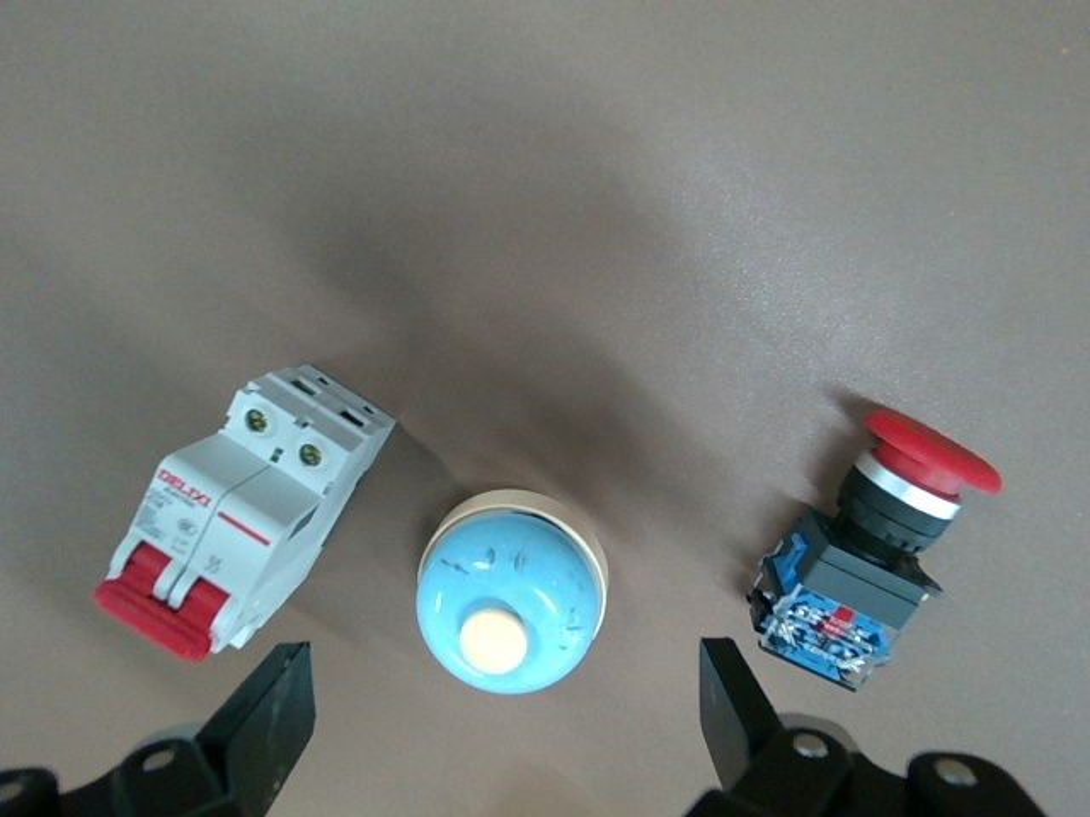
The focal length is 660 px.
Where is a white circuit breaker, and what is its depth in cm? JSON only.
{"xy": [237, 509], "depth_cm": 16.3}
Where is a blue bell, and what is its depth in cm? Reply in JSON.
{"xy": [510, 593], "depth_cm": 19.3}
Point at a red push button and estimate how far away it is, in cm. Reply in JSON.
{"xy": [874, 550], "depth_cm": 18.7}
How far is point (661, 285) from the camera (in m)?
0.201
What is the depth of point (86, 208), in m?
0.216
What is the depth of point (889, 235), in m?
0.190
